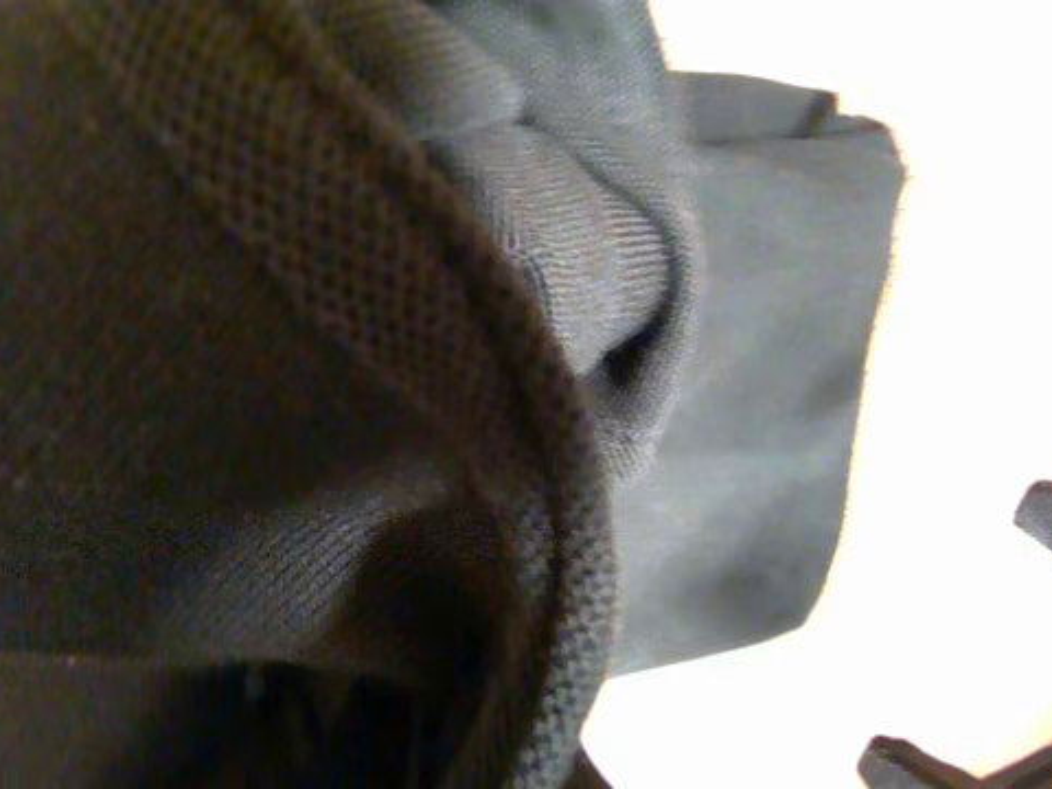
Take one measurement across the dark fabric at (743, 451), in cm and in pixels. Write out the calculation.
Physical size ≈ 18.4 cm
Opposite edges: (716, 652), (793, 87)
Size in the image = sqrt((793 - 716)^2 + (652 - 87)^2) = 570 px
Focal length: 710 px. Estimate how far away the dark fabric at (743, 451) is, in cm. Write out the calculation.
Distance = focal length * physical size / size in the image = 710 * 18.4 / 570 = 22.9 cm
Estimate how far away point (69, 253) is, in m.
0.06
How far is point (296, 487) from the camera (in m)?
0.07
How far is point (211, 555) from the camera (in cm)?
6.9
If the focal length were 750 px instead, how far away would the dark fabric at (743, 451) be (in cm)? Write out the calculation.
Distance = focal length * physical size / size in the image = 750 * 18.4 / 570 = 24.2 cm
